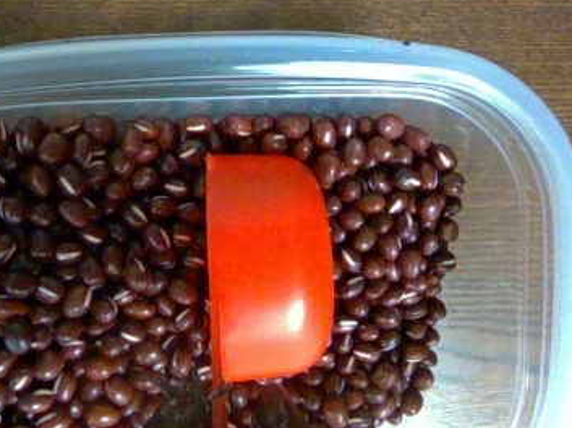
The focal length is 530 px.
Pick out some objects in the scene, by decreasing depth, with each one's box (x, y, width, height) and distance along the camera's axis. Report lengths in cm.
1. dark red bean: [410, 366, 24, 26]; 15.1 cm
2. dark red bean: [400, 389, 23, 28]; 15.0 cm
3. dark red bean: [428, 144, 29, 28]; 13.3 cm
4. dark red bean: [313, 151, 27, 39]; 13.3 cm
5. dark red bean: [311, 117, 26, 34]; 13.2 cm
6. dark red bean: [277, 113, 32, 26]; 13.0 cm
7. dark red bean: [220, 113, 34, 25]; 12.6 cm

